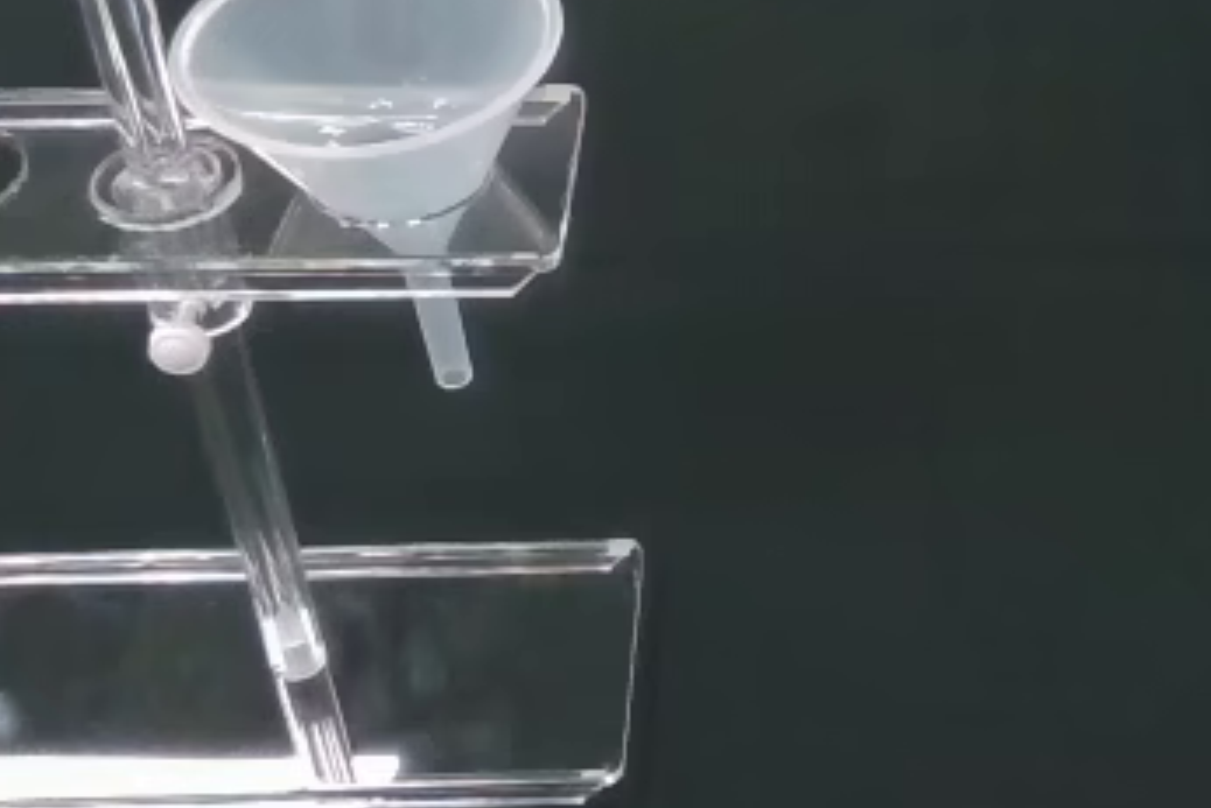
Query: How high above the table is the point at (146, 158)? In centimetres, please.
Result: 19.4
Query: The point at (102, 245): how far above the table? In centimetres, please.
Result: 18.4
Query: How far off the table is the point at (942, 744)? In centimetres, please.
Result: 0.0
